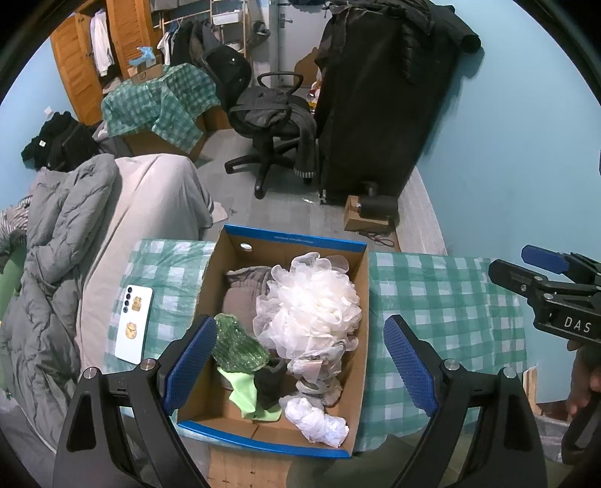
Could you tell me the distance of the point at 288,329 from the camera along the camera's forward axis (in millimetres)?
282

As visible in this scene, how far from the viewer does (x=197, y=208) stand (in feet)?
3.809

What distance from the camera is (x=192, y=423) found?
0.217 m

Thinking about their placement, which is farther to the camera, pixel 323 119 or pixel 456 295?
pixel 323 119

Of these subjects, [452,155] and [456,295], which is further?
[452,155]

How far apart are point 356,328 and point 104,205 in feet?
3.511

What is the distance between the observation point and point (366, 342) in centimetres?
26.9

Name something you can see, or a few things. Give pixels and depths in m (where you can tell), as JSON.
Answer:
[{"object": "white phone", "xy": [133, 322], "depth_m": 0.356}, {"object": "small cardboard box", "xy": [358, 223], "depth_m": 1.260}, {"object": "green checked cloth", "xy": [443, 300], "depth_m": 0.408}, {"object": "dark sock", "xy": [271, 382], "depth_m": 0.281}, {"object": "grey quilt", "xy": [56, 262]}, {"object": "crumpled white plastic bag", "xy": [315, 420], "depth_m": 0.241}]

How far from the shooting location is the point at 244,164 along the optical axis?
61.66 inches

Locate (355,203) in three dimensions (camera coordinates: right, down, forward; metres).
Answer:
(0.320, -0.278, 1.256)

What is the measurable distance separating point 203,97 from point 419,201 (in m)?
1.694

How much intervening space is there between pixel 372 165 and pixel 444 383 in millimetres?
1163

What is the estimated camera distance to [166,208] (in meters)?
0.880

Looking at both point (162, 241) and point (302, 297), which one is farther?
point (162, 241)

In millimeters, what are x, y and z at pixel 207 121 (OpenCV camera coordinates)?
(-815, -1169, 1686)

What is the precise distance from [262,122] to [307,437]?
118.2 centimetres

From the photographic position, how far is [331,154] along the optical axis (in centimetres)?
102.7

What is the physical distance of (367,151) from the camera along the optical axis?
0.993 m
